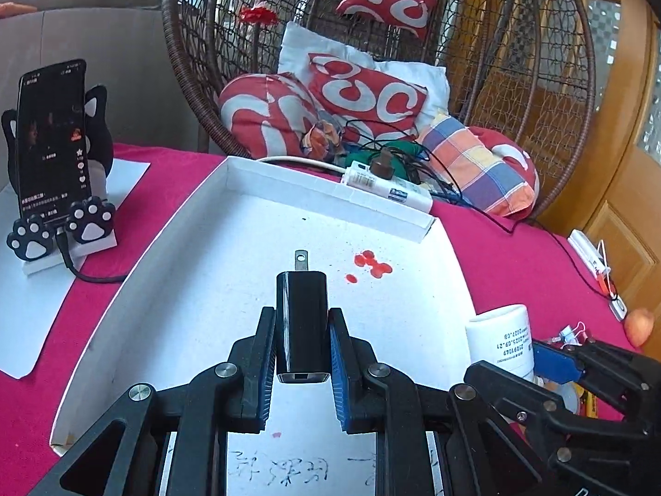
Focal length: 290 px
Compared with the white tray at [196, 292], which side is the black charger on in the image, left or right? Return JSON. -> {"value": "right"}
To reach where the black charger sits, must the white tray at [196, 292] move closer to the camera or farther from the camera? Return JSON. -> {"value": "closer"}
Compared with 0.36 inches, is the black charger wider? Return JSON. -> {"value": true}
